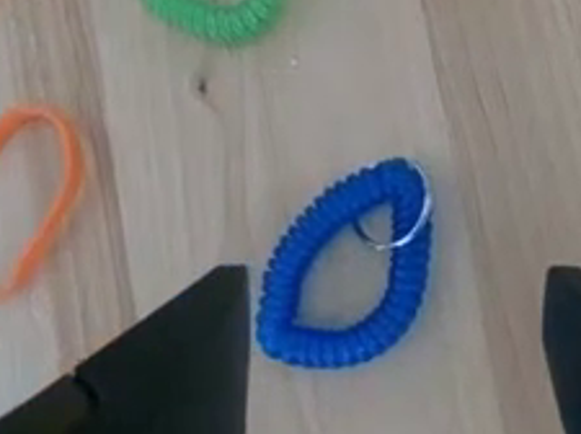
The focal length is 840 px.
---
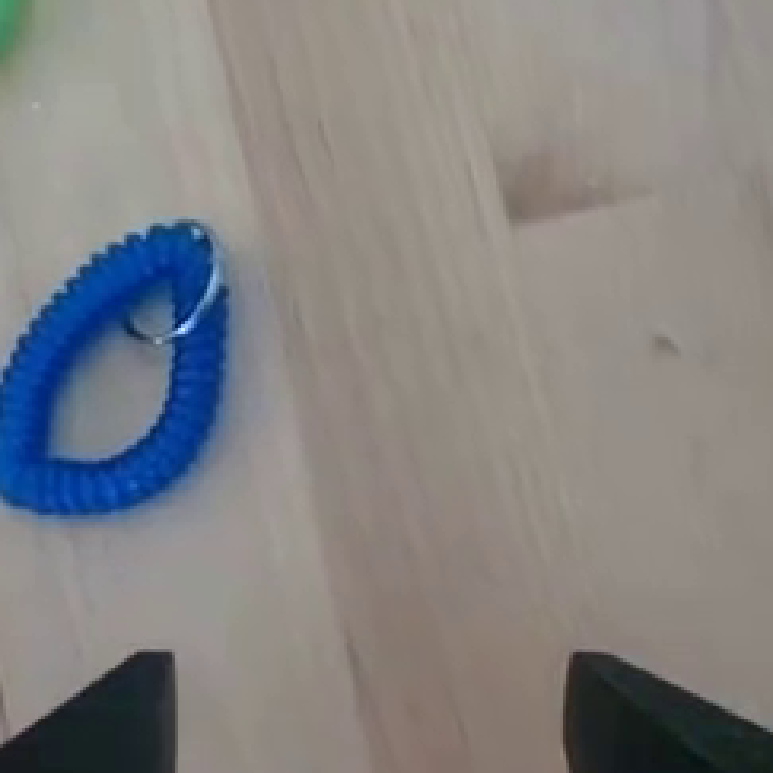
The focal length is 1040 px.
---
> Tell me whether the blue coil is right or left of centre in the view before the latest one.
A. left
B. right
B
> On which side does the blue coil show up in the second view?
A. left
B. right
A
